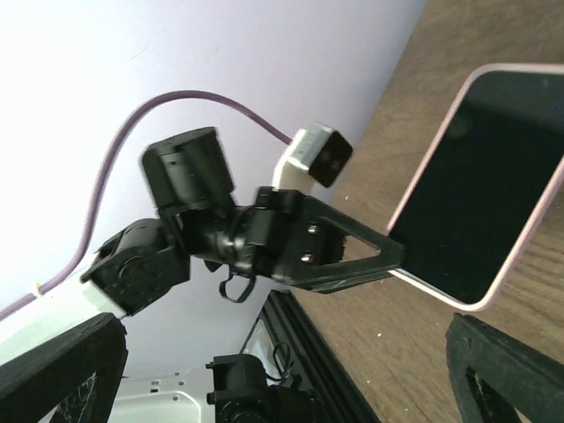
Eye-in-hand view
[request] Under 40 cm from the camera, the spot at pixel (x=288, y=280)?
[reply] Yes
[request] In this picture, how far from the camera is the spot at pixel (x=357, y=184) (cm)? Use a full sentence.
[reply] The depth of the spot at pixel (x=357, y=184) is 59.4 cm.
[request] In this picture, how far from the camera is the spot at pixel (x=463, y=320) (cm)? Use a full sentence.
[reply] The spot at pixel (x=463, y=320) lies at roughly 8.8 cm from the camera.
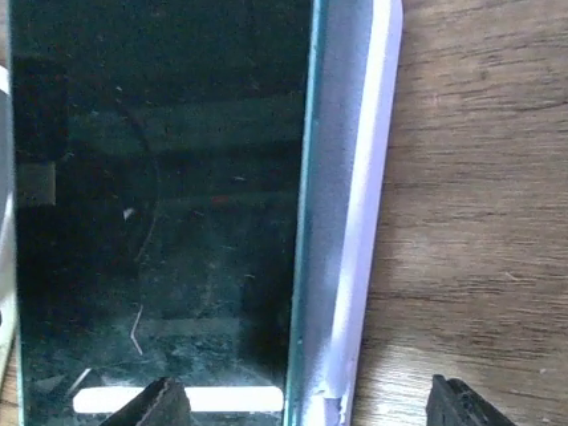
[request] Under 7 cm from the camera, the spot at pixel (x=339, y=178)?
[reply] No
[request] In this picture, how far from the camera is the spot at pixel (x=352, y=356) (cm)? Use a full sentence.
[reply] The depth of the spot at pixel (x=352, y=356) is 10.7 cm.
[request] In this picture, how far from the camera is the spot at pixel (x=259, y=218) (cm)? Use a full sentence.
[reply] The spot at pixel (x=259, y=218) lies at roughly 10.4 cm from the camera.
